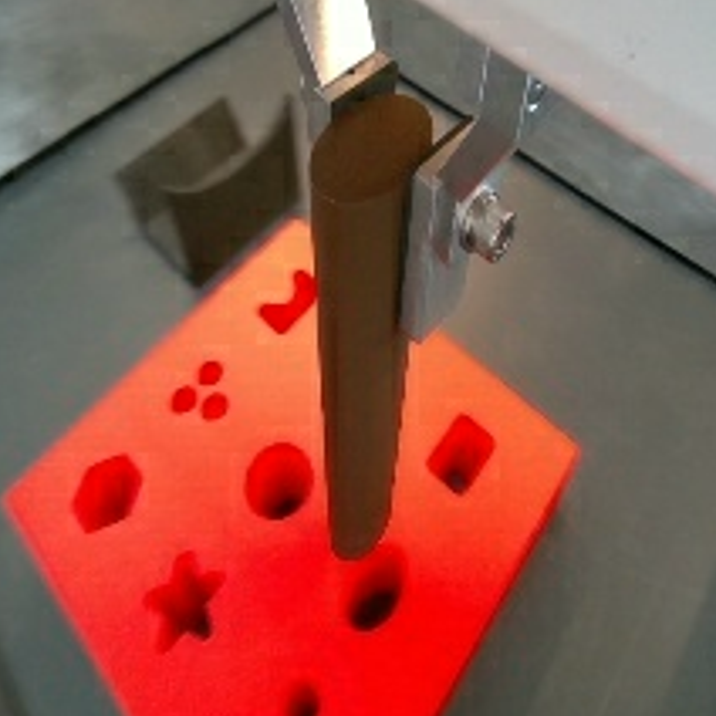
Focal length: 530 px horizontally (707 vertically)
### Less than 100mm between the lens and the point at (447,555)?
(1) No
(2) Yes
(1) No

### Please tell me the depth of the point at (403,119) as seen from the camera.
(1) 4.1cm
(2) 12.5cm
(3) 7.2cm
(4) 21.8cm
(2) 12.5cm

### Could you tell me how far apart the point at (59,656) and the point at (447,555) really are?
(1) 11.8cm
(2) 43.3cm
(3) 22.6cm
(3) 22.6cm

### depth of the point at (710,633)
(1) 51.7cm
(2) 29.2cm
(2) 29.2cm

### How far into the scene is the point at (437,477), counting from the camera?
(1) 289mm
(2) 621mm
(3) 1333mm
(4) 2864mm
(1) 289mm

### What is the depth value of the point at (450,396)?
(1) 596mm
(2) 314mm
(2) 314mm

